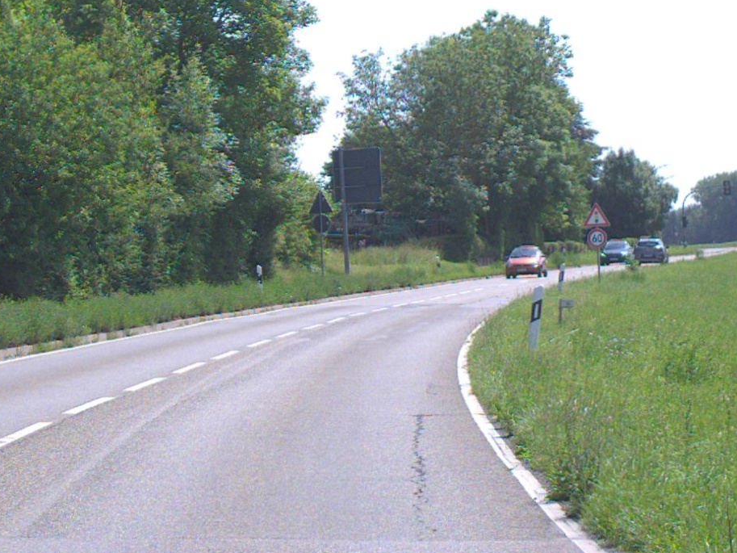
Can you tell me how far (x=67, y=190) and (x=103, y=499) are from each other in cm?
4604

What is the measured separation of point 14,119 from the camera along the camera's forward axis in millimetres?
61785

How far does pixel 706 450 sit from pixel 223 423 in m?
7.04

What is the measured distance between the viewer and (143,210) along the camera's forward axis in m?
71.7

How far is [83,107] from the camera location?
6261cm

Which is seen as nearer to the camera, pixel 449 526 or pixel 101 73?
pixel 449 526

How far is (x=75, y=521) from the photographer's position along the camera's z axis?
15118 millimetres

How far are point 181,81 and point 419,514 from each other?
61.6 m

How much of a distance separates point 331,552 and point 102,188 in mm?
50335

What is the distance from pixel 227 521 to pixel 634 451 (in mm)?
2552

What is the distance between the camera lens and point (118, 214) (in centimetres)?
6923

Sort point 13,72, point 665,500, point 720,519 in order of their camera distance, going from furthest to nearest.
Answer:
1. point 13,72
2. point 665,500
3. point 720,519

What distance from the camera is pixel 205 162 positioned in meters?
78.8

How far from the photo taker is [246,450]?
1990 centimetres

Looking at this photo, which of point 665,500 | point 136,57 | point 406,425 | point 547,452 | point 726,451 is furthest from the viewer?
point 136,57

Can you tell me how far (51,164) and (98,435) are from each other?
40770 mm

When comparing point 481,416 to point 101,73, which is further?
point 101,73

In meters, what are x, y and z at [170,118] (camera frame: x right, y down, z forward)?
(-5.04, -4.01, 70.34)

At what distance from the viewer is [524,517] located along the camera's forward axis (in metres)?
15.5

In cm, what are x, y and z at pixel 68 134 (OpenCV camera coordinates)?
(-670, -316, 6149)

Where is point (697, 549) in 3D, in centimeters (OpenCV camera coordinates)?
(147, 121, 1246)

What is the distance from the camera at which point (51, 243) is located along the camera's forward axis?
61635 mm

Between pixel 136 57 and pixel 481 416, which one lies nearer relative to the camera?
pixel 481 416
